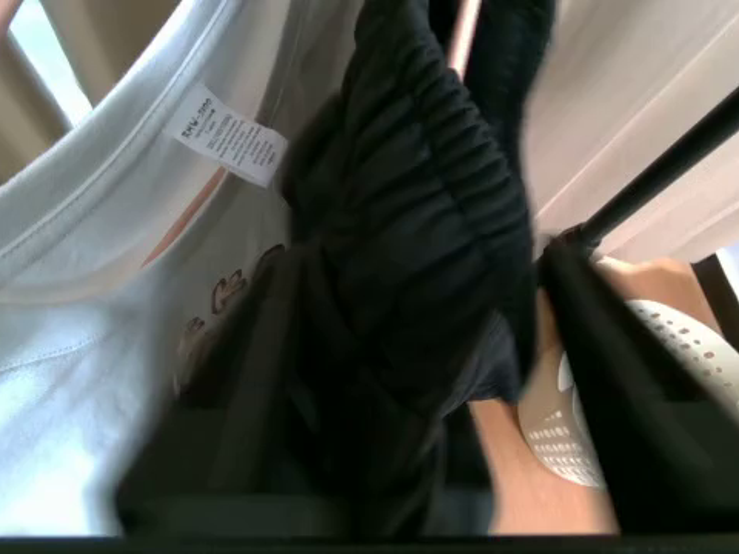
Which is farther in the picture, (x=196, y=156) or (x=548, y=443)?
(x=548, y=443)

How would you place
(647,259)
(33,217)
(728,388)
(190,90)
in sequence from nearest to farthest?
(33,217) < (190,90) < (728,388) < (647,259)

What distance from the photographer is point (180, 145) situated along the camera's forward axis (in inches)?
7.84

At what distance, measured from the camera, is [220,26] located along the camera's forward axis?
18.2 cm

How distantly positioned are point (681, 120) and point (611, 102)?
0.166 meters

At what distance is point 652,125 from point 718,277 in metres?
0.933

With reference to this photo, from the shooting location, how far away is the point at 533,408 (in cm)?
103.7

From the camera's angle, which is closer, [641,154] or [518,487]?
[641,154]

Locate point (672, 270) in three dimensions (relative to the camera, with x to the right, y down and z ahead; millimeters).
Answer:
(906, -21, 1462)

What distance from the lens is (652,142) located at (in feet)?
2.391

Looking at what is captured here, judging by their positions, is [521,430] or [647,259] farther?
[647,259]

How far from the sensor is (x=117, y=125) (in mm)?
160

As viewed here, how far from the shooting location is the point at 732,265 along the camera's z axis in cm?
134.9

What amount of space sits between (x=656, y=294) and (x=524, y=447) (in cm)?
62.7

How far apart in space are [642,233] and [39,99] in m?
1.221

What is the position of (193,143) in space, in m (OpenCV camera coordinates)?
(-0.068, -0.052, 0.198)

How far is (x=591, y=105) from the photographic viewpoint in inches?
23.88

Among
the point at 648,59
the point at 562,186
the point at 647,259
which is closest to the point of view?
the point at 648,59

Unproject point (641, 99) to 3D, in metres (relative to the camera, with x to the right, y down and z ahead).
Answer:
(0.321, -0.210, 0.577)

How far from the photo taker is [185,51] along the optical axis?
6.85 inches

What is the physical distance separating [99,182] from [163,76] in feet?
0.139

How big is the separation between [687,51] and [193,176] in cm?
54.1

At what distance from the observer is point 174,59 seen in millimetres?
171
